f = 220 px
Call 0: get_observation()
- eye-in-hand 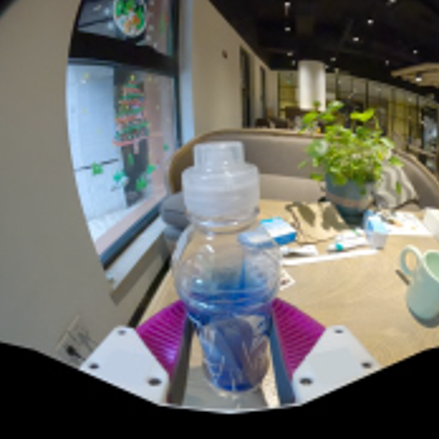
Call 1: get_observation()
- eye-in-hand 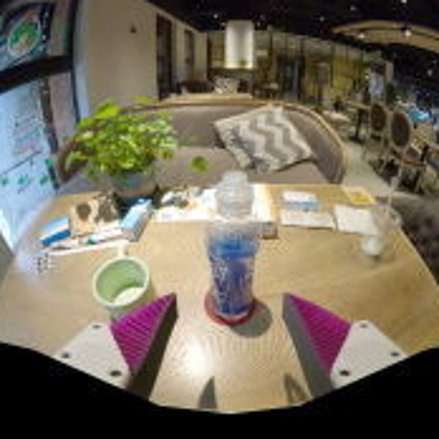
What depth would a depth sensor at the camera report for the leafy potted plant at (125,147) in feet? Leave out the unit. 1.5
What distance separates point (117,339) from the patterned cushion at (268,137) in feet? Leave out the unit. 4.3
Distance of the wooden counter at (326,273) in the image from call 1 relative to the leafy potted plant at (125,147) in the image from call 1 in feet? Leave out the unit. 1.7
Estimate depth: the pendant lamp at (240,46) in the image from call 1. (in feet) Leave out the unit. 12.4
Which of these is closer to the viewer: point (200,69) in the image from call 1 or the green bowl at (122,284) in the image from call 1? green bowl at (122,284) in the image from call 1
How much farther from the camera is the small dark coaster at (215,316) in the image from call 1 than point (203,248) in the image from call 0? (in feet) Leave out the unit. 0.8
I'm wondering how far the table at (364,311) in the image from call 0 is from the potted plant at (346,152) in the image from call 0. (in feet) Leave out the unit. 1.2
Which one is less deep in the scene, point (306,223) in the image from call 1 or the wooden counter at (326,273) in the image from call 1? wooden counter at (326,273) in the image from call 1
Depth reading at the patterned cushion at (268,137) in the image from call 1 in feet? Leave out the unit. 4.0
